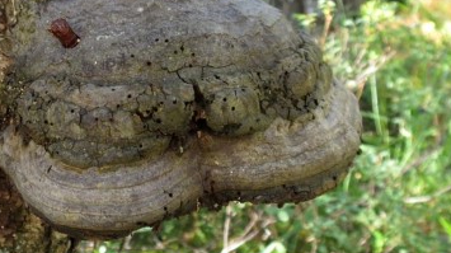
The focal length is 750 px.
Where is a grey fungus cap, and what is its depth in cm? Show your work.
Location: (167, 94)
Edges: (14, 74), (360, 122)
Size in the image = √((360 − 14)² + (122 − 74)²) = 349 px
True size ≈ 17.3 cm
Depth = focal length × true size / size in the image = 750 × 17.3 / 349 = 37.2 cm
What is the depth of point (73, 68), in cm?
36.9
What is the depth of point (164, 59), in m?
0.365
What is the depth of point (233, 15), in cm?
38.6
